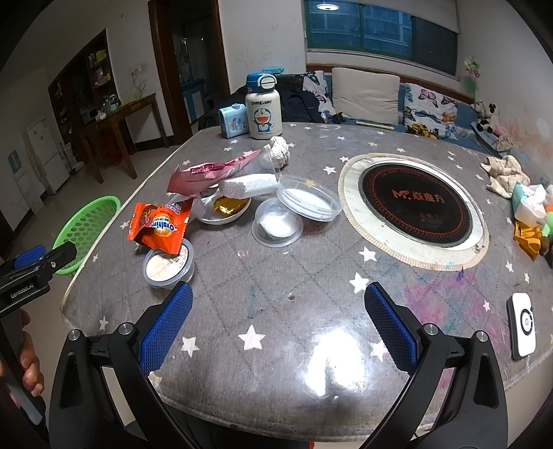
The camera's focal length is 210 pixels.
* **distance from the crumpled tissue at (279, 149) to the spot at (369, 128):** 37 cm
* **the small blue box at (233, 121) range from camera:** 52 cm
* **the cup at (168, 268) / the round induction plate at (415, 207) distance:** 37 cm
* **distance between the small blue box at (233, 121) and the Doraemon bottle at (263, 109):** 11 cm
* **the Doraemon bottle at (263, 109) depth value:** 45 cm
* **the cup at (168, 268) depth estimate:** 21 cm
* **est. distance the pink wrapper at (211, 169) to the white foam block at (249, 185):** 5 cm
